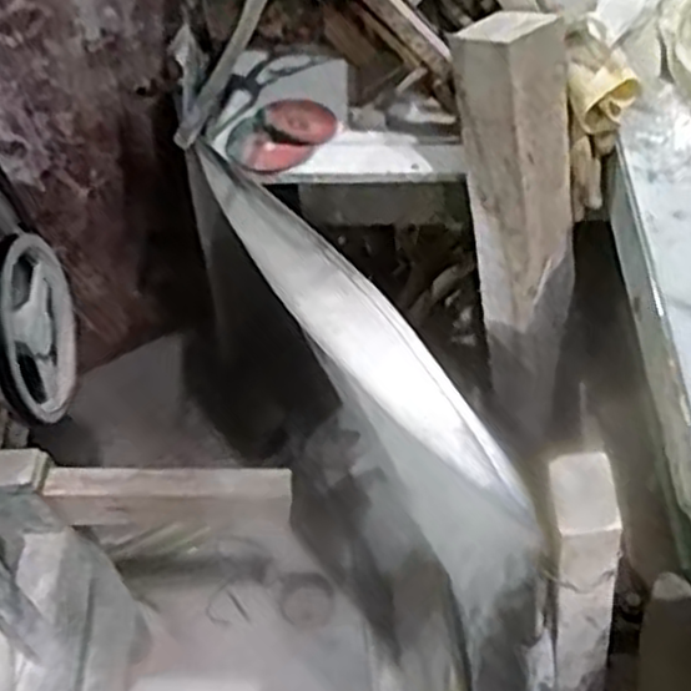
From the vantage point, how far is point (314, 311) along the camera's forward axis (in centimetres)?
95.7

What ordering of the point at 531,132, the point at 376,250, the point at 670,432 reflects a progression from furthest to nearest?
the point at 376,250
the point at 531,132
the point at 670,432

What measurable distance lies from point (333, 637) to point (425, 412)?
0.615 meters

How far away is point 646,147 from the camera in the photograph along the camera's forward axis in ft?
2.961

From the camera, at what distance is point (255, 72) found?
1133 millimetres

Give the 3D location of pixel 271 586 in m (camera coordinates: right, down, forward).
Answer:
(-0.118, 0.386, 1.403)

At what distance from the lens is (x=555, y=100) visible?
89.5 cm

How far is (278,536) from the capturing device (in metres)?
1.442

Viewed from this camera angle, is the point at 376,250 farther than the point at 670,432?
Yes

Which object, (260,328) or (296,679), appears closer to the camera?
(296,679)

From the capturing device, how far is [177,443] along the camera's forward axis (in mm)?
1706

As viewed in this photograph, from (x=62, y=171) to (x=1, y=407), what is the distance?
1.586ft

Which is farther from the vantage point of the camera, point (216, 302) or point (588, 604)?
point (216, 302)

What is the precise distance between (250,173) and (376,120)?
160 mm

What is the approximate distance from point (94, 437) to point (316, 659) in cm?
66.2

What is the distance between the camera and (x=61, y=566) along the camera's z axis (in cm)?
103.0

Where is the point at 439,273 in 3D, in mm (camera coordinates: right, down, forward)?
(174, -128, 1627)

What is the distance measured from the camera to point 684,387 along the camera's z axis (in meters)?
0.704

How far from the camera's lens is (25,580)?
104.1cm

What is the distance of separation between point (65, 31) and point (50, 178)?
0.736 ft

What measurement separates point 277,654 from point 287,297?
63.1cm

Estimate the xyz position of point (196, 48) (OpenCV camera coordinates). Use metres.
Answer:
(-0.163, -0.331, 1.087)

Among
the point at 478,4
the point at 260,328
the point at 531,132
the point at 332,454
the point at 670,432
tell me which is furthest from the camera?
the point at 260,328
